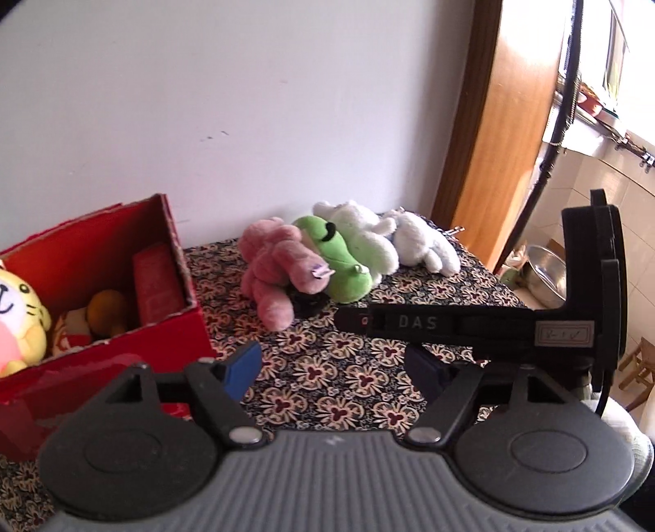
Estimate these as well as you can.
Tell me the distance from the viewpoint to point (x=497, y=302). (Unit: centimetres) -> About 41.6 cm.
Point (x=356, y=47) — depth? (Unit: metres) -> That's 0.362 m.
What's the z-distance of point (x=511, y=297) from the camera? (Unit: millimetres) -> Close to 427 mm.
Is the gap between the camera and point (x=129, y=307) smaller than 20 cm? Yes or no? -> no
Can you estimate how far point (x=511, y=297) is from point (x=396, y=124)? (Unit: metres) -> Straight line: 0.348 m.
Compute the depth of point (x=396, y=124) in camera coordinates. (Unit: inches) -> About 18.9 in from the camera.
